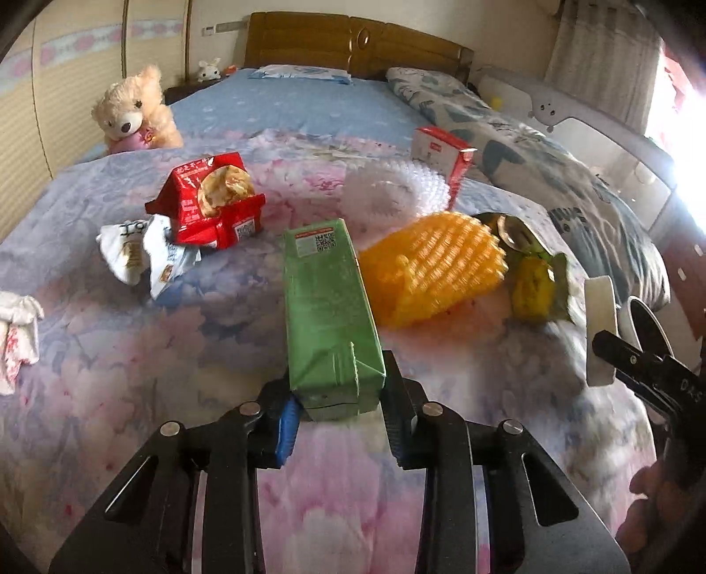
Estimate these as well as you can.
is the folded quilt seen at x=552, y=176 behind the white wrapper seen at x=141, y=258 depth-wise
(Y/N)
Y
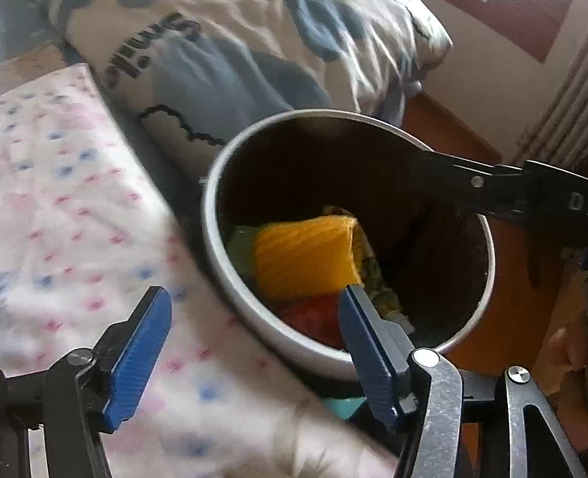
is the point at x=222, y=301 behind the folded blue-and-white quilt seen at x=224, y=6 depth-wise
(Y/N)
N
